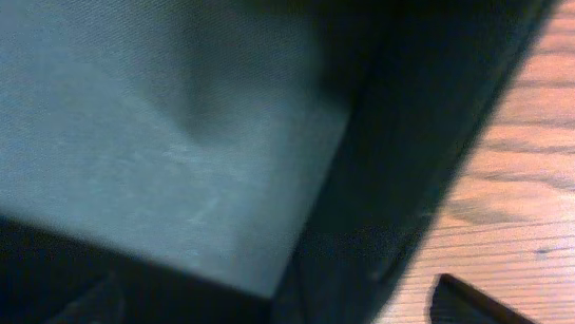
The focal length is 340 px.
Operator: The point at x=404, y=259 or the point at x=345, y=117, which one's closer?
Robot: When the point at x=345, y=117 and the point at x=404, y=259 are compared by distance to the camera, the closer is the point at x=404, y=259.
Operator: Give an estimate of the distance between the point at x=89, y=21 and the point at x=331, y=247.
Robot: A straight line from the point at x=89, y=21 to the point at x=331, y=247 would be 4.8 inches long.
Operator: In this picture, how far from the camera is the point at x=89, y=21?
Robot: Seen from the camera, the point at x=89, y=21 lies at a depth of 5.0 inches.
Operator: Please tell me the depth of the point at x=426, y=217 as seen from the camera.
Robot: From the viewpoint of this photo, the point at x=426, y=217 is 2.9 inches away.
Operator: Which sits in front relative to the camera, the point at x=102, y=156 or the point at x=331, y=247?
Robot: Of the point at x=331, y=247 and the point at x=102, y=156, the one nearer the lens is the point at x=331, y=247.
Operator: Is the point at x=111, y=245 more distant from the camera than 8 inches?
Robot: no
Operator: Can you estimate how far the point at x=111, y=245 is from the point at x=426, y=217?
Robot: The point at x=426, y=217 and the point at x=111, y=245 sit about 5.6 inches from each other.
